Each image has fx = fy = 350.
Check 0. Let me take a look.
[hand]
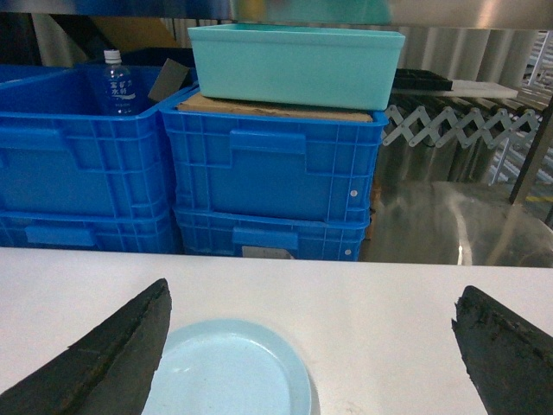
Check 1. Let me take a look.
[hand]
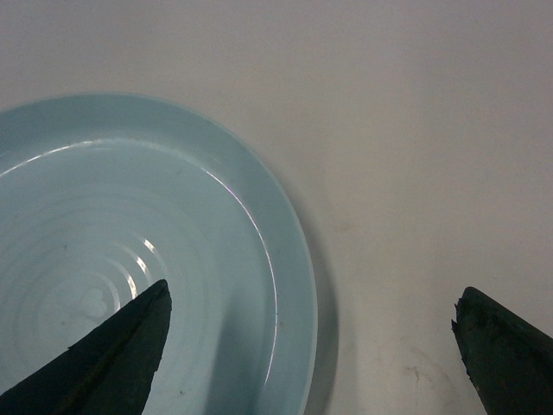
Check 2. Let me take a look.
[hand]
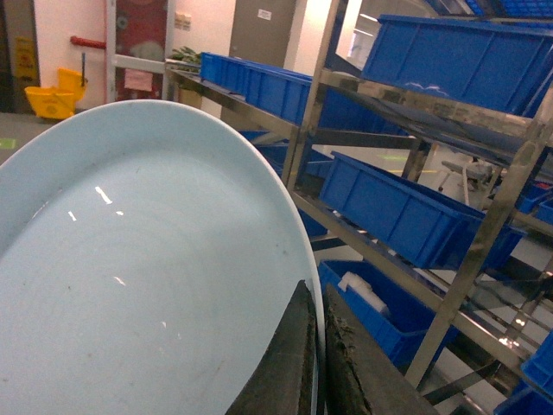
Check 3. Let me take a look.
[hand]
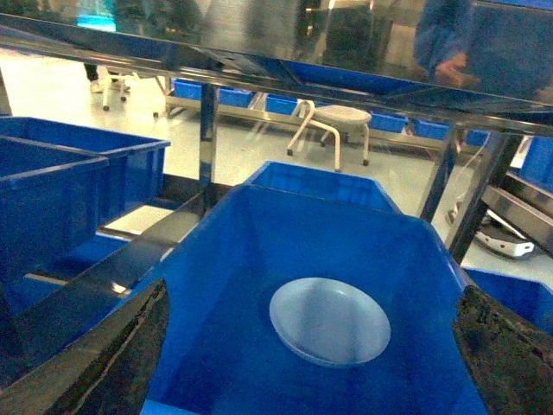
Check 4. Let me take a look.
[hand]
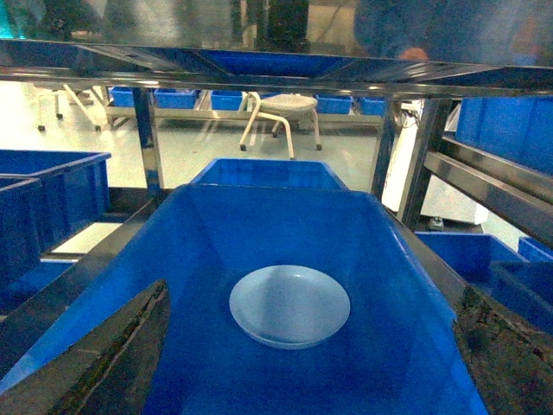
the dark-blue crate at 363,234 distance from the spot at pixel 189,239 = 293 mm
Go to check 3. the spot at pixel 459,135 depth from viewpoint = 902 mm
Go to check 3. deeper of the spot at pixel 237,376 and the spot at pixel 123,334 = The spot at pixel 237,376
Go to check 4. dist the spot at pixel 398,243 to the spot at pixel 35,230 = 661 mm
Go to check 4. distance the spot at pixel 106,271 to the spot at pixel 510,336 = 347 mm
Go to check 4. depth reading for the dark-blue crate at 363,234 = 585 mm
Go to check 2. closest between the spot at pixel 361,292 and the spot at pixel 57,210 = The spot at pixel 57,210
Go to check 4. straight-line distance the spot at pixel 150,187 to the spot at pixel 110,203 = 140 mm
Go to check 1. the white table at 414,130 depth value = 162 mm
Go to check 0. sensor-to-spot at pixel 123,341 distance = 74 mm
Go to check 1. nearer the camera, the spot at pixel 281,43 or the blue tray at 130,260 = The blue tray at 130,260
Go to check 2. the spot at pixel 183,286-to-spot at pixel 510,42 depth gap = 601 mm
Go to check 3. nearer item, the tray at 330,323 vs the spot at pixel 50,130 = The tray at 330,323
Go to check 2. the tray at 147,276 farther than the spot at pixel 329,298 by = 45 mm
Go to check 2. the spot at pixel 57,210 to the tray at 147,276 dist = 55 mm
